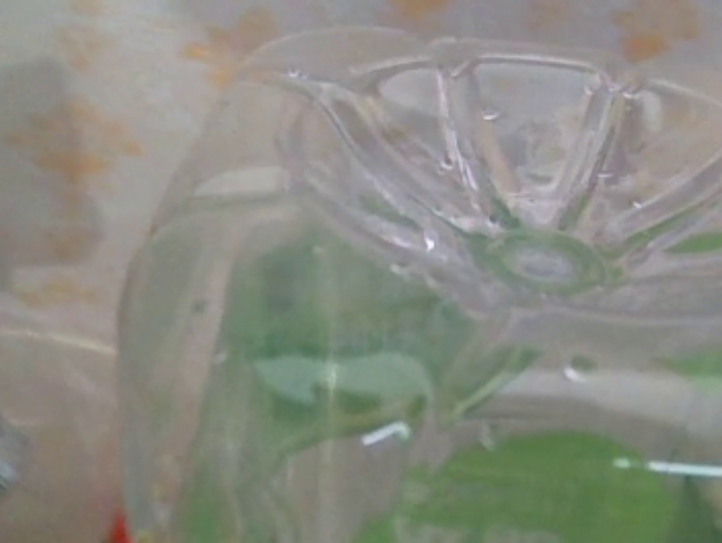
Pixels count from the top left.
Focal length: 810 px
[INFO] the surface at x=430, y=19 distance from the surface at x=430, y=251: 10.4 inches
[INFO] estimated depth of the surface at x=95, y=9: 14.1 inches
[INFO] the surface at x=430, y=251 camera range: 6.5 inches
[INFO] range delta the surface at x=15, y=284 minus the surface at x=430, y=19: 3.0 inches
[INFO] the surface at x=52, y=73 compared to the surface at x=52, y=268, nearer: The surface at x=52, y=73
